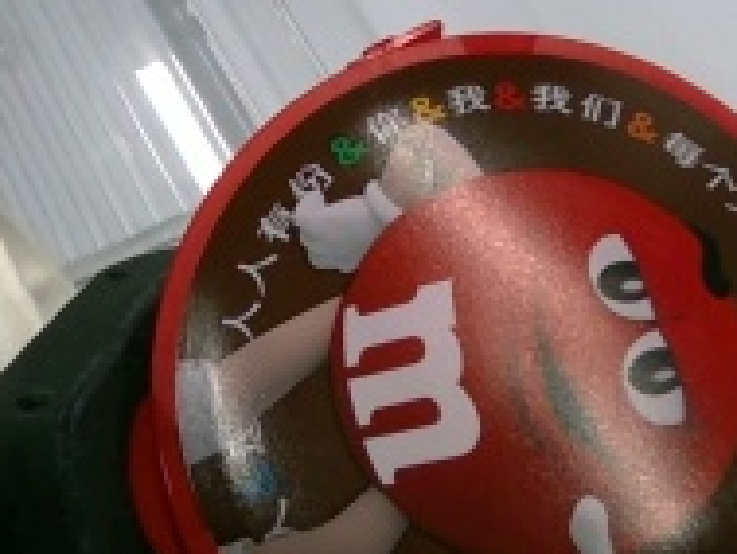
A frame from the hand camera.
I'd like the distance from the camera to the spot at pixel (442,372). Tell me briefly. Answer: Somewhere near 79 millimeters.
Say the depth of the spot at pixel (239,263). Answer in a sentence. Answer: It's 81 millimeters away.
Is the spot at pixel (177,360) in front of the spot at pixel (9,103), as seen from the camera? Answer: yes
